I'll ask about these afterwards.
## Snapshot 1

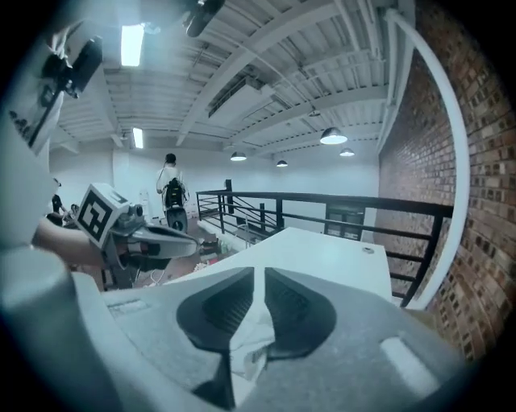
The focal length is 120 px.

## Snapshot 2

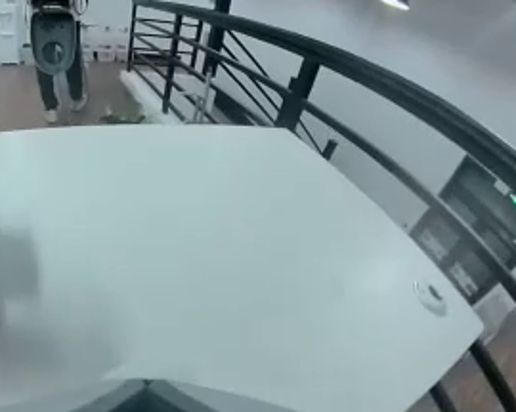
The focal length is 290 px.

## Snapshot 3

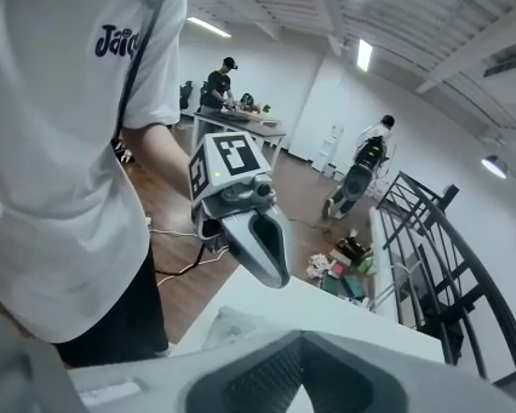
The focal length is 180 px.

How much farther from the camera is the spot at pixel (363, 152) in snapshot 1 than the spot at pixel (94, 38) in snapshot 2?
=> 0.60 m
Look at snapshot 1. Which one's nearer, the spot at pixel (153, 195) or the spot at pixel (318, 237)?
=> the spot at pixel (318, 237)
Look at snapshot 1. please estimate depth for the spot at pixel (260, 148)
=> 5.46 m
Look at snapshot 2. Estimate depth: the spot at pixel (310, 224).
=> 0.46 m
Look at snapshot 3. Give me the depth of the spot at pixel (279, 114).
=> 4.21 m
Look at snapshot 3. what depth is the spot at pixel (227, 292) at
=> 0.45 m
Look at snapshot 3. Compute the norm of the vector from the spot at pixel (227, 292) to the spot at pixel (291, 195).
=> 2.35 m
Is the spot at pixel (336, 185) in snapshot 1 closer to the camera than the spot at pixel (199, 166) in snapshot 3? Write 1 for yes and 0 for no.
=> 0
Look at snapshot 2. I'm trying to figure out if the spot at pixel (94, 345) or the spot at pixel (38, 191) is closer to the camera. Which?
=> the spot at pixel (94, 345)
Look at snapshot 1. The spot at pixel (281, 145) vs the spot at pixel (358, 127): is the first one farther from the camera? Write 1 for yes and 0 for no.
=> 1
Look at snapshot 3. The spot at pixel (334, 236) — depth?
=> 2.08 m
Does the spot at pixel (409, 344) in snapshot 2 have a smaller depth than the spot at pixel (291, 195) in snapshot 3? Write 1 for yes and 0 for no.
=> 1
